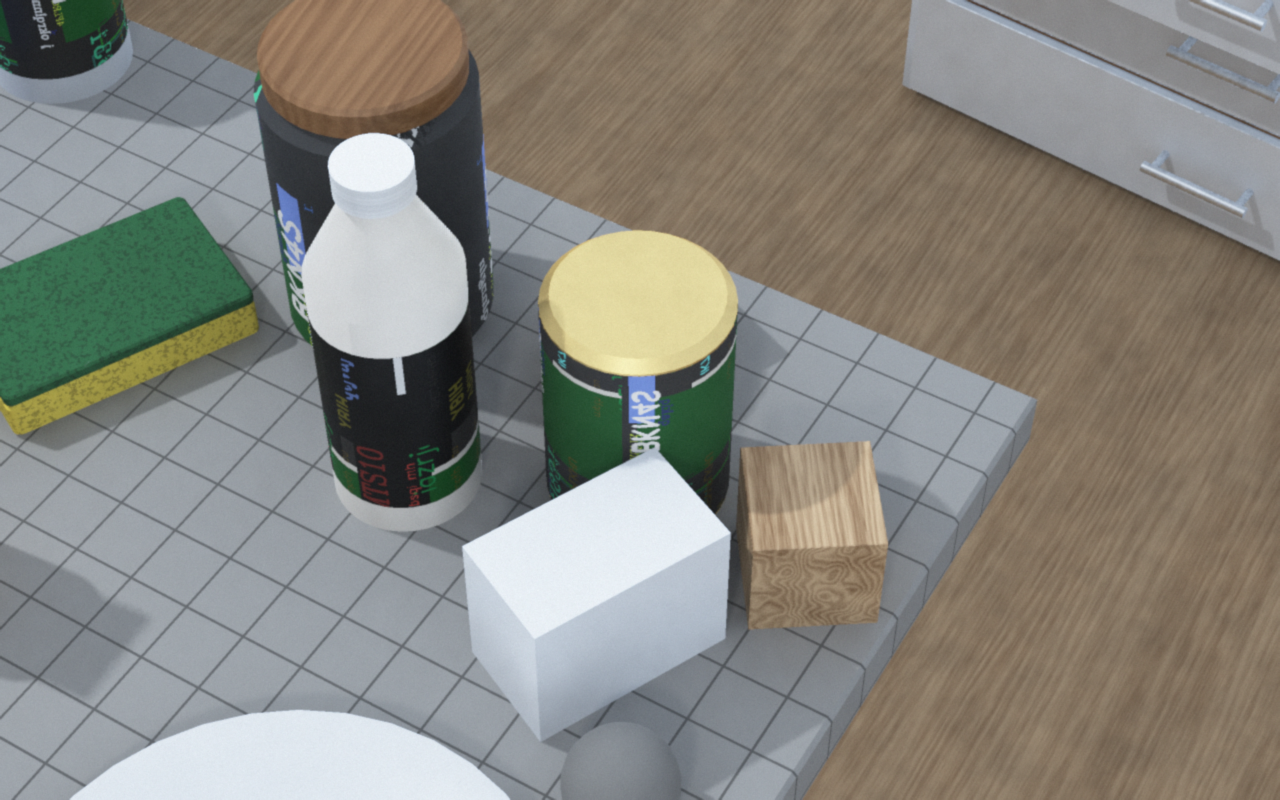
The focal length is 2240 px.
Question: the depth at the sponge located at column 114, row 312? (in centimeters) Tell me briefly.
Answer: Maybe 93.5 centimetres.

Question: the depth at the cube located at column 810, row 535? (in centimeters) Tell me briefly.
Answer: Maybe 82.6 centimetres.

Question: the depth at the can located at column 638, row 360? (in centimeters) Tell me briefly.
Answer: Maybe 80.3 centimetres.

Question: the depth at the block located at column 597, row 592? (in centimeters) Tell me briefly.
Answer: Maybe 78.9 centimetres.

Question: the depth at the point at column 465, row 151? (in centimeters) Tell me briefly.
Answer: Maybe 87.9 centimetres.

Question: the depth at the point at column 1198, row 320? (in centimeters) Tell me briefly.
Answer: Maybe 216.5 centimetres.

